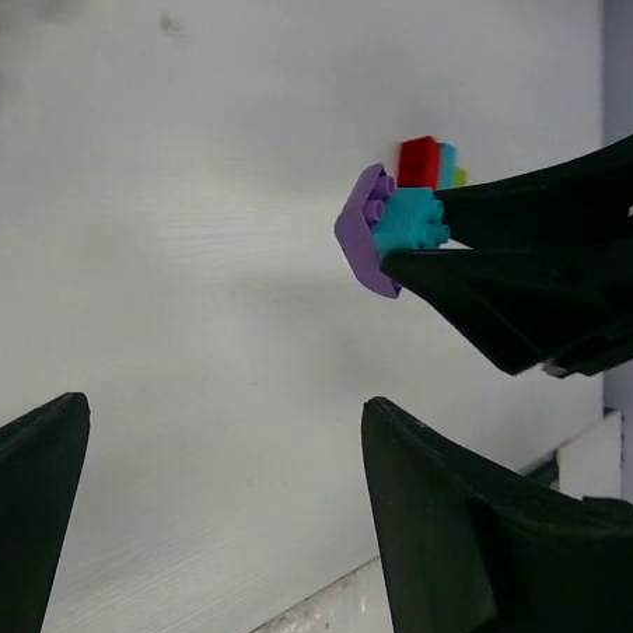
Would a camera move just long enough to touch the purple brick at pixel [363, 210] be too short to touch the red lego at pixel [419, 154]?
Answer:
Yes
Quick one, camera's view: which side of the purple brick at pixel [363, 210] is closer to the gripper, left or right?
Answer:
Left
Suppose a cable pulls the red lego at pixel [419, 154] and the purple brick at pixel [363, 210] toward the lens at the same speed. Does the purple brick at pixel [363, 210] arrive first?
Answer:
Yes
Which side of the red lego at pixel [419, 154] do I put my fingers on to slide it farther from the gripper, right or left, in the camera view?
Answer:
Left
